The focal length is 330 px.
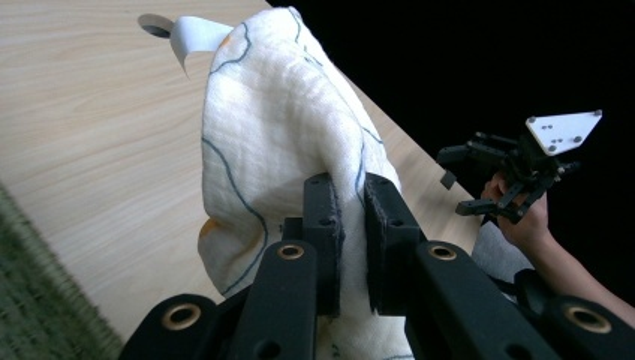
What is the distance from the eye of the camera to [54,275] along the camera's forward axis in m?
0.130

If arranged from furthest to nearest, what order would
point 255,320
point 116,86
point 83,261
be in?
point 116,86 → point 83,261 → point 255,320

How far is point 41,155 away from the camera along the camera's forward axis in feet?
0.878

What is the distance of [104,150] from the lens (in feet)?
0.970

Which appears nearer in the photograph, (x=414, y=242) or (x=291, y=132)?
(x=414, y=242)

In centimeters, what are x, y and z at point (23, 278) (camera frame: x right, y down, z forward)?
(-19.5, 6.5, 21.4)

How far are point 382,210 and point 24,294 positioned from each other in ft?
0.827

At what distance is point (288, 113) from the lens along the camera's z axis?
0.110 meters

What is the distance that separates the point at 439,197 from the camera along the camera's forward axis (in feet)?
1.681

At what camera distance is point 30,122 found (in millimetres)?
278

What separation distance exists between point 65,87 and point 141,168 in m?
0.113

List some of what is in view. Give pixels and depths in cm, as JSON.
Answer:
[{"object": "cloth", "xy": [270, 150], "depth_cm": 11.3}]

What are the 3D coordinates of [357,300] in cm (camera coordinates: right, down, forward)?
(1.1, 3.3, 9.0)

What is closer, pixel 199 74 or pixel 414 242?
pixel 414 242

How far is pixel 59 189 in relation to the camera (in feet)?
0.852

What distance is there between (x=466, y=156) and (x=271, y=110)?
0.390m

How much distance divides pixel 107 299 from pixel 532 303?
0.515 m

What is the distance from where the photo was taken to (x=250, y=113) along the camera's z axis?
114 mm
